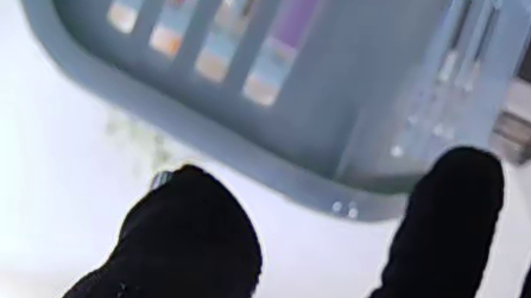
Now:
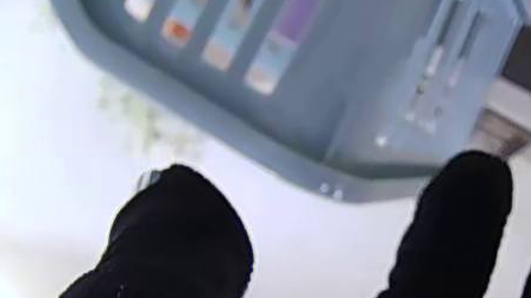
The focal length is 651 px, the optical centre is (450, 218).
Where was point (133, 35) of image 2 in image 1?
[119, 49]
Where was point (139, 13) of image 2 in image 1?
[124, 26]
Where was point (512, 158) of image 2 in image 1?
out of view
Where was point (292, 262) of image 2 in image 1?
[308, 279]
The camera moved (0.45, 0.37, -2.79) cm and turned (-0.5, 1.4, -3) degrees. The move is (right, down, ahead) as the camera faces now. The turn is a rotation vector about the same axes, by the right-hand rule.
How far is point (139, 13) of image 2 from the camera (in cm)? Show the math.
Match in image 1: (124, 26)
Lens distortion: small
Without the rotation = (124, 26) rotated by (0.5, -1.4, 3) degrees = (114, 0)
Disparity in x = 114 - 139 = -25 px
Pixels from centre = 114 - 450 = -336 px
Depth = (focal length × move right - pixels from centre × move ahead) / disparity = (651 × 0.45 - (-336) × (-2.79)) / (-25) = (292.95 - 937.44) / (-25) = -644.49 / (-25) = 25.8 cm
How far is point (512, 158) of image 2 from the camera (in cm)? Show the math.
Match in image 1: out of view, so can't triangulate
Estimated depth ≈ 64.6 cm
